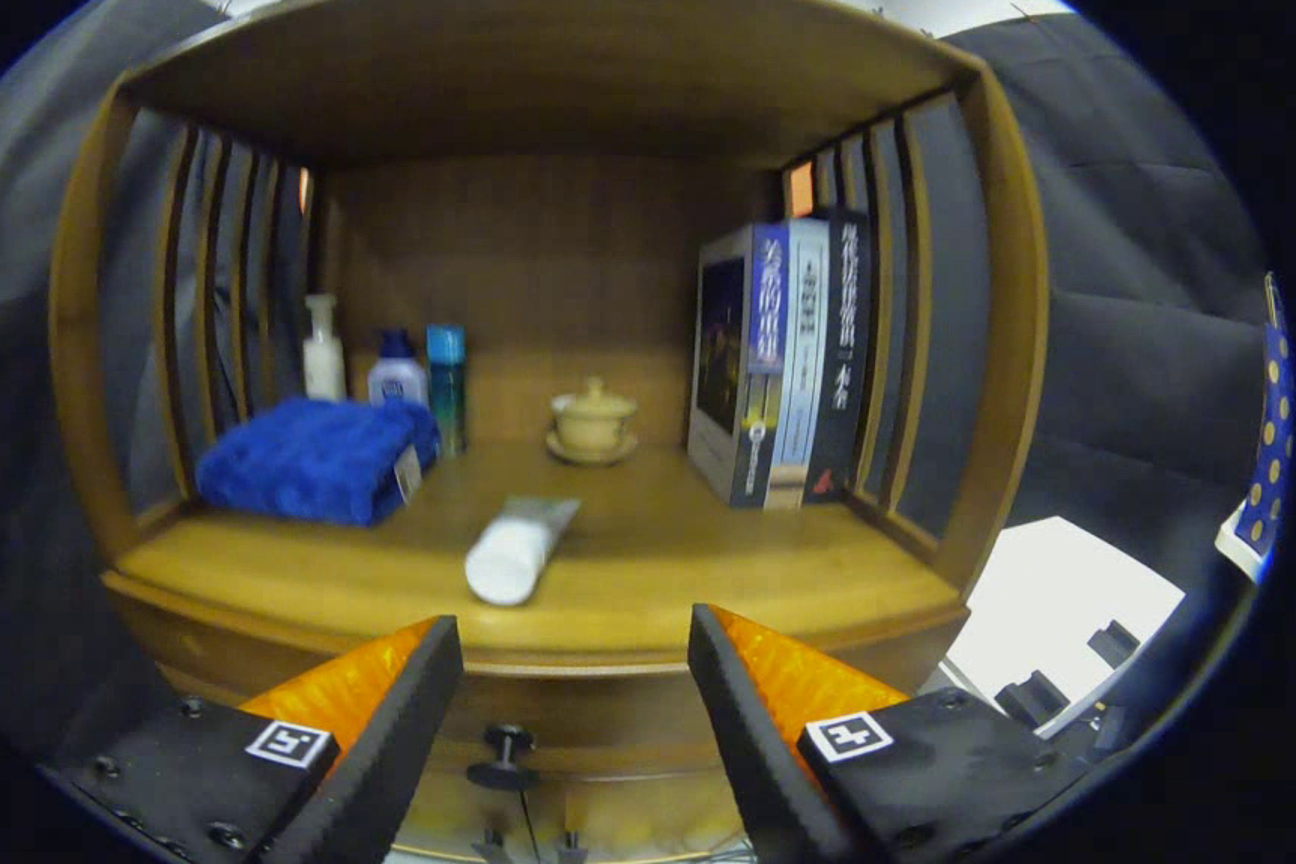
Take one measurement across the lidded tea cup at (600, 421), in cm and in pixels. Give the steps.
Real span ≈ 8.6 cm
Edges: (551, 421), (633, 421)
Apparent span = 633 - 551 = 82 px
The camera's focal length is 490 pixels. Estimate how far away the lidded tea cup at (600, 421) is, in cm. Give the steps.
Depth = focal length * real span / apparent span = 490 * 8.6 / 82 = 51.4 cm
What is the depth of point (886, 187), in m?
0.315
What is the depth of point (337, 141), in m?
0.390
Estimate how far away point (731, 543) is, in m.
0.328
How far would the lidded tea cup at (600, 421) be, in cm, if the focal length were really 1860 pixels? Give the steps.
Depth = focal length * real span / apparent span = 1860 * 8.6 / 82 = 195.1 cm
